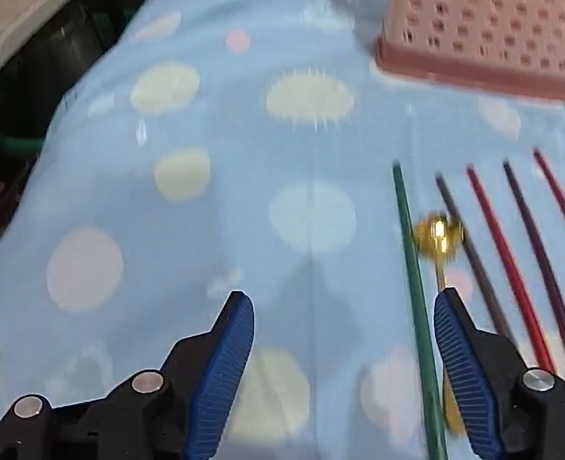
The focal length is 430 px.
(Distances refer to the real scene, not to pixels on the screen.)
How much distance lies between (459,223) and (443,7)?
159mm

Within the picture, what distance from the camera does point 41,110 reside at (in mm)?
512

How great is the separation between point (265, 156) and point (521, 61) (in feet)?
0.700

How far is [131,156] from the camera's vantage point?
0.261 m

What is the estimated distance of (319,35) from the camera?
337mm

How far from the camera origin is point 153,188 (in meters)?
0.247

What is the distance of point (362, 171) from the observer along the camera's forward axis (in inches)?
10.08

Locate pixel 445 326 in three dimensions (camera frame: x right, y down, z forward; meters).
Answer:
(0.043, 0.027, 0.108)

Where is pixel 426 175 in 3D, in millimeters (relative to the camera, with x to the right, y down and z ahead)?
(89, -33, 255)

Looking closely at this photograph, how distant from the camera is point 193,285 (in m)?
0.215

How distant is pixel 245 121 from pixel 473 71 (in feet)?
0.592

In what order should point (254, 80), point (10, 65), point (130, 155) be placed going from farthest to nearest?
point (10, 65)
point (254, 80)
point (130, 155)

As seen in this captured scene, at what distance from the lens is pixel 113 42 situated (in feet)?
1.975

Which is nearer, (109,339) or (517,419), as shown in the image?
(517,419)

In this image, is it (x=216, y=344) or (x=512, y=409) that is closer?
(x=512, y=409)

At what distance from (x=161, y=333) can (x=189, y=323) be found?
0.015 meters

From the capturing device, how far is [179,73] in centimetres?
30.5

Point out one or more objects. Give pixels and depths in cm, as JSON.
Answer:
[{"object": "spotted cloth", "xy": [202, 152], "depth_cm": 26.2}, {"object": "pink utensil basket", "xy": [502, 12], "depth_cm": 24.7}]
